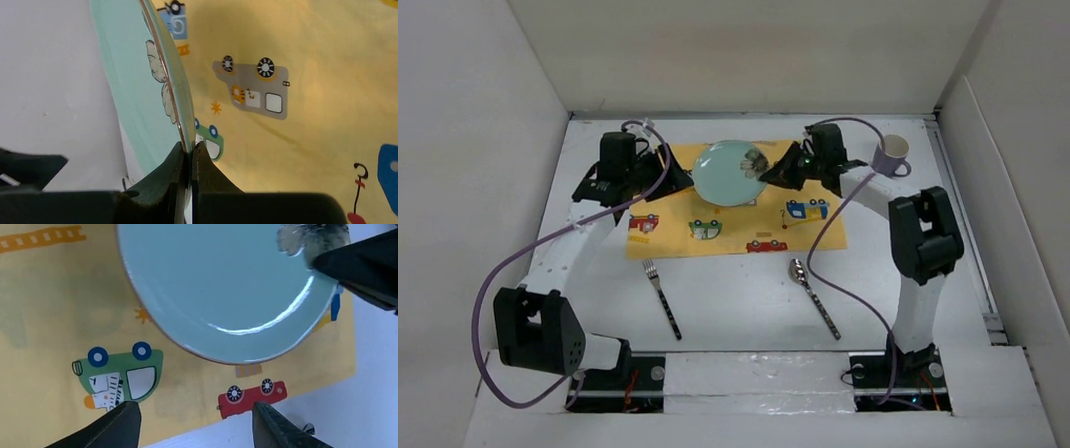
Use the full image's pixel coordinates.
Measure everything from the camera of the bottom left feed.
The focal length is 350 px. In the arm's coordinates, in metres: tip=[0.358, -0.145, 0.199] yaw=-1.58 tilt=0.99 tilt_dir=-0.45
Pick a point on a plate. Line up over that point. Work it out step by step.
Plate: pixel (214, 259)
Where the gripper would land: (86, 383)
Offset right in the image ~ 0.062 m
Offset up in the image ~ 0.091 m
Image right, in the arm's axes = (cos(yaw), sin(yaw)) = (cos(-1.58), sin(-1.58)) = (-0.009, -1.000)
Image up, in the arm's axes = (-sin(yaw), cos(yaw)) = (1.000, -0.009)
Move = offset right * image right + offset up * image up = 0.062 * (-0.009, -1.000) + 0.091 * (1.000, -0.009) = (0.090, -0.063) m
Goal = tip + move = (0.358, -0.145) + (0.090, -0.063) = (0.448, -0.208) m
Length of the move = sqrt(0.090**2 + (-0.063)**2) = 0.110 m
Lined up before moving (within 0.02 m)? 0.110 >= 0.02, so no
